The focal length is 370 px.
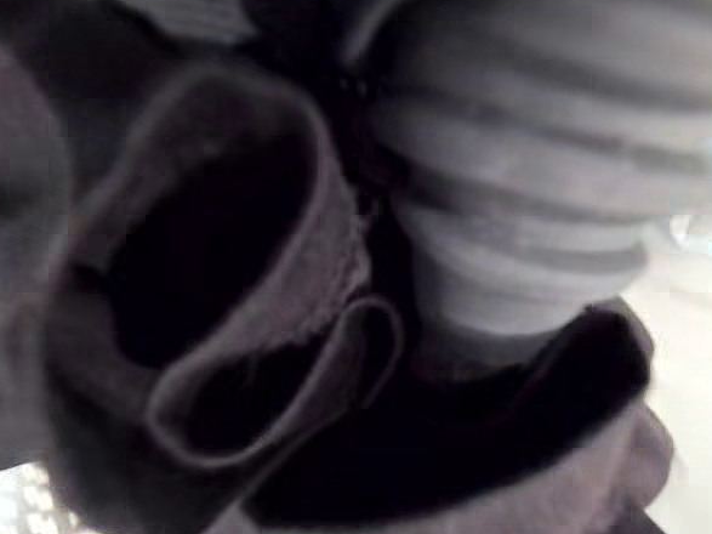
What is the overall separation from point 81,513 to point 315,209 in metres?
0.07

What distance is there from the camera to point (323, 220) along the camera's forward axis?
0.07 meters

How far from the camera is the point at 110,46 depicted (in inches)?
2.61

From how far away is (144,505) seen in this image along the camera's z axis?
0.07m

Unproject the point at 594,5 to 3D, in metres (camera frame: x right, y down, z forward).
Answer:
(0.044, -0.049, 0.069)

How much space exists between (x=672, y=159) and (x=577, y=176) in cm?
2.3

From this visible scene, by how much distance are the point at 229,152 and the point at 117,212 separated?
2.3 centimetres

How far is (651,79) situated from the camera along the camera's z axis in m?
0.07

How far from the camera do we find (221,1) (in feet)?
0.27

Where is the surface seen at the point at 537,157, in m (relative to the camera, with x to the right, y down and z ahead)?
(0.036, -0.021, 0.072)

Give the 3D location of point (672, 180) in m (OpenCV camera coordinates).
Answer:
(0.070, -0.019, 0.080)

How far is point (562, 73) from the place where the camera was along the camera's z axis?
0.08 m

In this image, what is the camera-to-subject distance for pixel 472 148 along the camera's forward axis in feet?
0.23

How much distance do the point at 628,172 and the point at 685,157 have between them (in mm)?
14

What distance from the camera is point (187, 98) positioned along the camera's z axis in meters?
0.06

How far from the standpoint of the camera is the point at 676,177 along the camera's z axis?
3.15 inches
